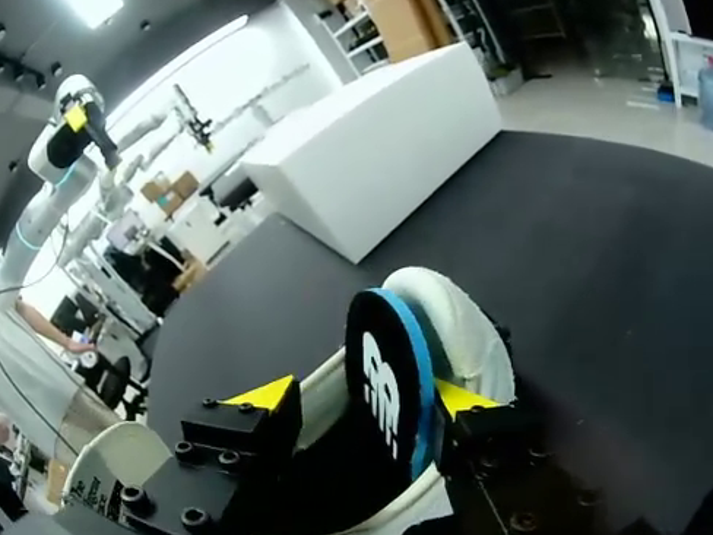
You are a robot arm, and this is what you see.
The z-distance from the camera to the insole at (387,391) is 11 cm.
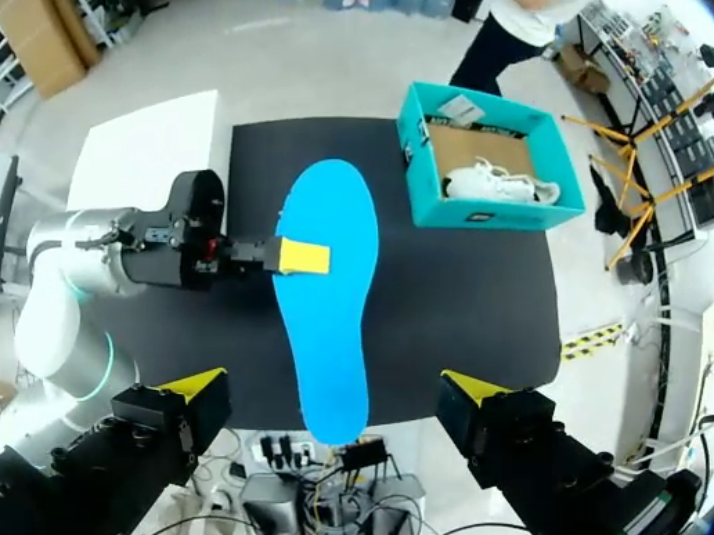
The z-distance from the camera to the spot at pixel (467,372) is 58 cm.
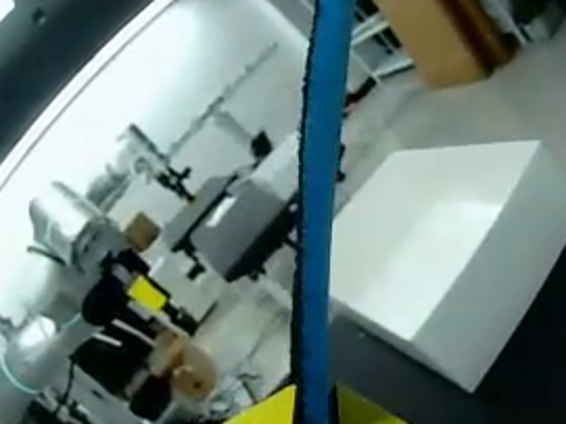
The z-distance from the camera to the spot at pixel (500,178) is 51 cm.
